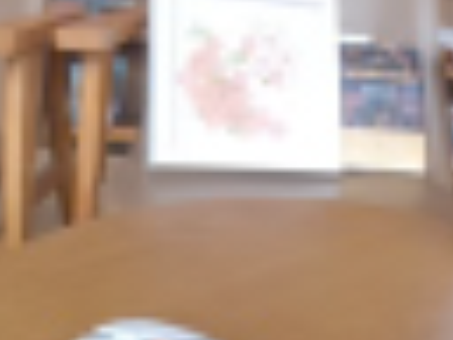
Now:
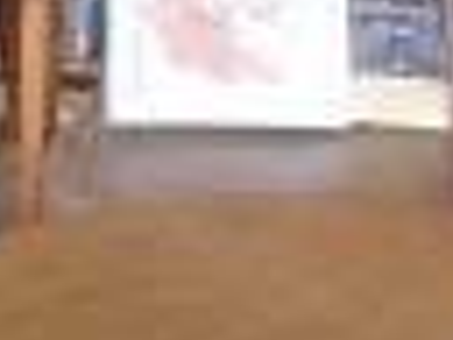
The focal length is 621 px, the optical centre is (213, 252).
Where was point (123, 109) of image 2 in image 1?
[162, 154]
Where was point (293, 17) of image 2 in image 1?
[295, 83]
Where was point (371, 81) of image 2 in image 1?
[360, 133]
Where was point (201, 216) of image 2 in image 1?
[230, 211]
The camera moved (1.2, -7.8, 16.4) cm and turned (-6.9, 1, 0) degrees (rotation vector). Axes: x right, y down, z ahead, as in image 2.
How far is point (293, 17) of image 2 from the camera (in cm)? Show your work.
Same point in image 1: (295, 83)
Lens distortion: too large to triangulate
Estimated depth ≈ 68.9 cm
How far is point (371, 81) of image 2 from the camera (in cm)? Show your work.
Same point in image 1: (360, 133)
Lens distortion: too large to triangulate
Estimated depth ≈ 73.6 cm
